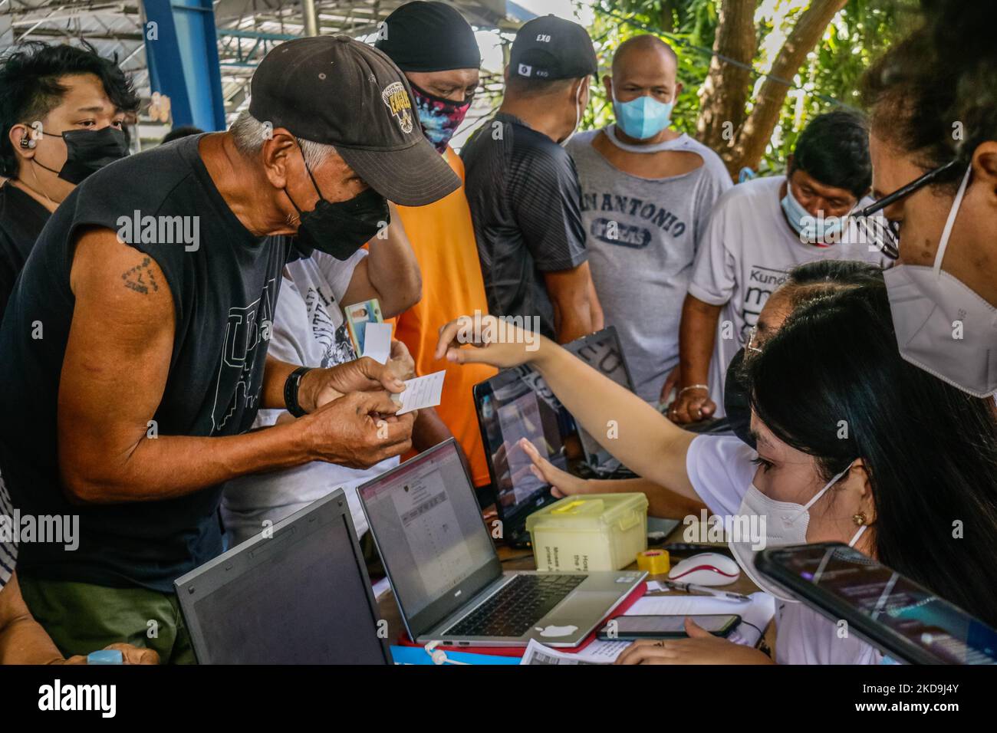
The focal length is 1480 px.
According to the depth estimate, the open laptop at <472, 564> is 2.03 meters from the camera.
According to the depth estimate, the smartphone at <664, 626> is 1.89 meters from the camera.
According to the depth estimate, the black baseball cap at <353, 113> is 1.73 meters from the camera.
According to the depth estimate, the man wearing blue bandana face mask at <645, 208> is 2.90 meters from the camera.
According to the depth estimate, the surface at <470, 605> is 1.99 meters from the camera.
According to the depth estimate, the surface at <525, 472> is 2.31 meters from the camera.
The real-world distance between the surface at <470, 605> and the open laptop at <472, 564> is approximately 0.07 meters.
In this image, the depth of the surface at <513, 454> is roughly 2.29 meters.
